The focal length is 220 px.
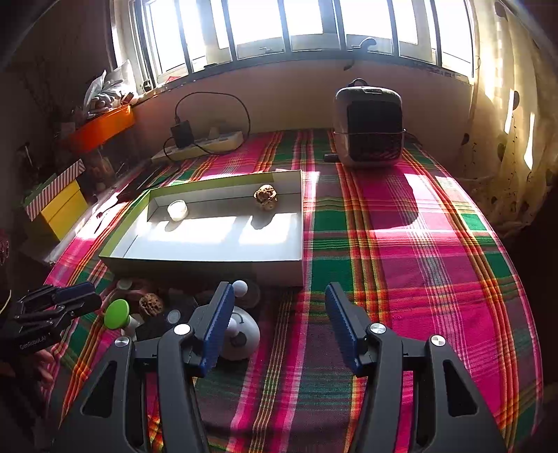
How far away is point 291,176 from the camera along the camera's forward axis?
0.881 ft

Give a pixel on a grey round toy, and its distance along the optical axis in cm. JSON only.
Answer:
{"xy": [240, 334], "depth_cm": 13.6}

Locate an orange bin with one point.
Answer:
(101, 127)

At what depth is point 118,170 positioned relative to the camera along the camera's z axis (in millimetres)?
513

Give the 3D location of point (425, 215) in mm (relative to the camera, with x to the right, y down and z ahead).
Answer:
(186, -23, 223)

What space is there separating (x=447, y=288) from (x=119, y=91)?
2.742ft

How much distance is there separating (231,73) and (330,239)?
1.687 ft

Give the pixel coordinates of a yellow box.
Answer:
(59, 209)

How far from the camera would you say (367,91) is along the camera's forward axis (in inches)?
9.57

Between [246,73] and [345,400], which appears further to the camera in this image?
[246,73]

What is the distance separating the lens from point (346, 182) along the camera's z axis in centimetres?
29.7

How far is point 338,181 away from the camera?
0.995 feet

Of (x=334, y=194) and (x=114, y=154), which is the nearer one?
(x=334, y=194)

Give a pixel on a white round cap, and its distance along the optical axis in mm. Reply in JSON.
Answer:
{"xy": [177, 210], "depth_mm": 273}

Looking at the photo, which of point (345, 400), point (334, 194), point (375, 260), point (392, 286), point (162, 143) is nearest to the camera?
point (345, 400)

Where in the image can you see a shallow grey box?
[209,259]

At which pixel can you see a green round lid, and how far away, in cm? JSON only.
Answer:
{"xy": [117, 313], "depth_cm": 14.3}

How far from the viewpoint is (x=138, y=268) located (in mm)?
191

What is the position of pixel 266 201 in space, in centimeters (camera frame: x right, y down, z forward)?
(-1.2, -3.7, 25.0)

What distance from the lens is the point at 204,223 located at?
267mm

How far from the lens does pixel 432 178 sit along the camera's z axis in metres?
0.286

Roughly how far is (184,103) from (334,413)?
2.325 ft
